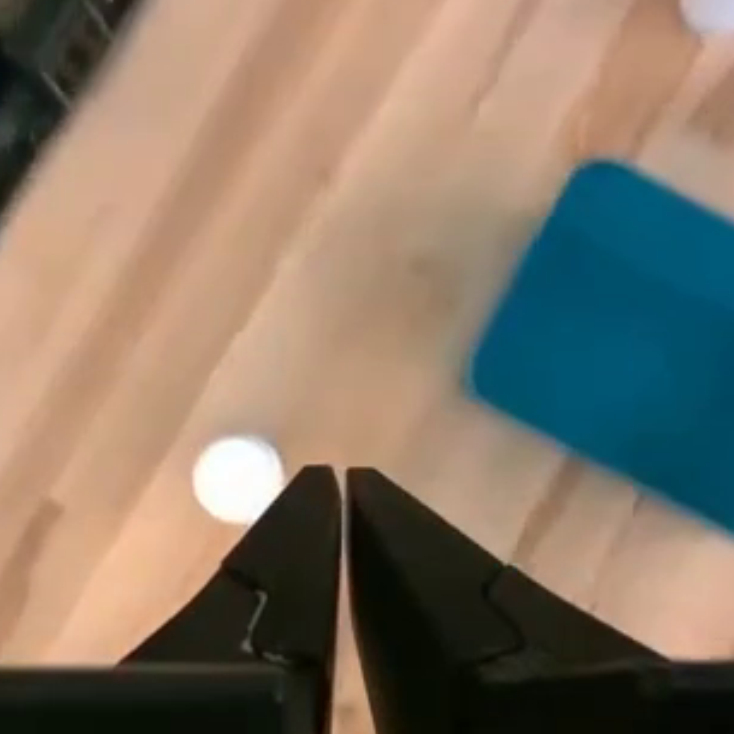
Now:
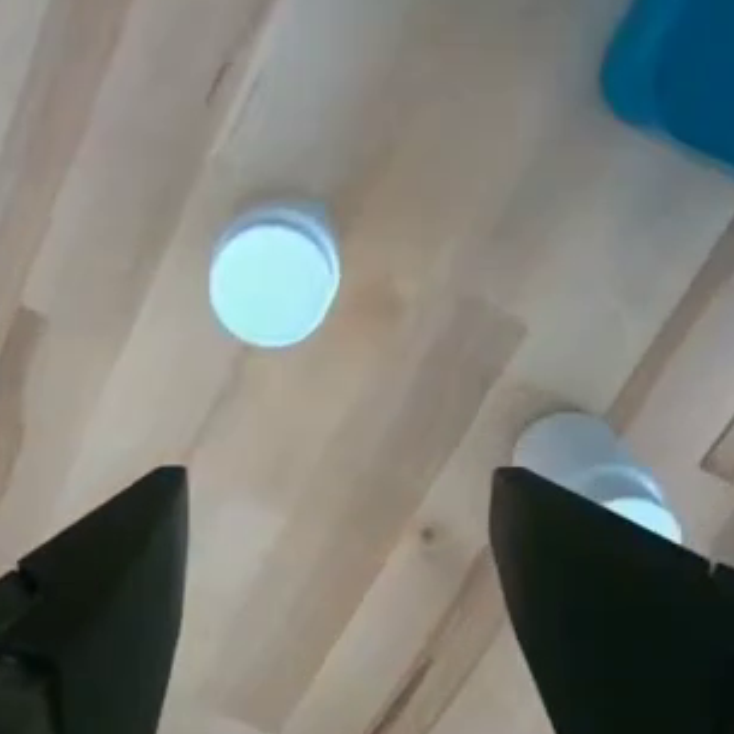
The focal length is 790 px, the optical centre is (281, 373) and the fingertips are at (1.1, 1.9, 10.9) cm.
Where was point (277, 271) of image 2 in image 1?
[244, 469]
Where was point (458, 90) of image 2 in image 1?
[369, 376]
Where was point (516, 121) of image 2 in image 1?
[407, 399]
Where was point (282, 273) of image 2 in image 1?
[247, 470]
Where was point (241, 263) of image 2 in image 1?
[221, 461]
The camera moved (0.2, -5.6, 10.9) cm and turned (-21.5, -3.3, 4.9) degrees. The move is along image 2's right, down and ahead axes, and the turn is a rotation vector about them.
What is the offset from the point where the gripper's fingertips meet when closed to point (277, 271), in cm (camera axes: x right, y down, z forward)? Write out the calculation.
In image 1: (244, 469)
Lens distortion: small
With the camera's turn undone = (244, 469) rotated by (21.5, 3.3, -4.9) degrees = (285, 169)
Shift in y = 169 − 271 = -102 px
Pixels from centre = 169 − 373 = -204 px
Depth = (focal length × move down − pixels from centre × move ahead) ÷ shift = (790 × (-5.6) − (-204) × 10.9) ÷ (-102) = (-4424 − (-2223.6)) ÷ (-102) = -2200.4 ÷ (-102) = 21.6 cm
Right of the camera = (x − centre x) × depth ÷ focal length = (277 − 281) × 21.6 ÷ 790 = -0.1 cm
Down from the camera = (y − centre y) × depth ÷ focal length = (271 − 373) × 21.6 ÷ 790 = -2.8 cm
Offset = (right, down, depth) − fingertips = (-0.1, -2.8, 21.6) − (1.1, 1.9, 10.9) = (-1.2, -4.7, 10.7) cm
Between the fingers? no
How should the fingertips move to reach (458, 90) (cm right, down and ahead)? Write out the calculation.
In image 1: (369, 376)
Lens distortion: small
With the camera's turn undone = (369, 376) rotated by (21.5, 3.3, -4.9) degrees = (411, 54)
Shift in x = 411 − 458 = -47 px
Pixels from centre = 411 − 281 = 130 px
Depth = (focal length × move right − pixels from centre × move ahead) ÷ shift = (790 × 0.2 − 130 × 10.9) ÷ (-47) = (158 − 1417) ÷ (-47) = -1259 ÷ (-47) = 26.8 cm
Right of the camera = (x − centre x) × depth ÷ focal length = (458 − 281) × 26.8 ÷ 790 = 6.0 cm
Down from the camera = (y − centre y) × depth ÷ focal length = (90 − 373) × 26.8 ÷ 790 = -9.6 cm
Offset = (right, down, depth) − fingertips = (6.0, -9.6, 26.8) − (1.1, 1.9, 10.9) = (4.9, -11.5, 15.9) cm
Between the fingers? no
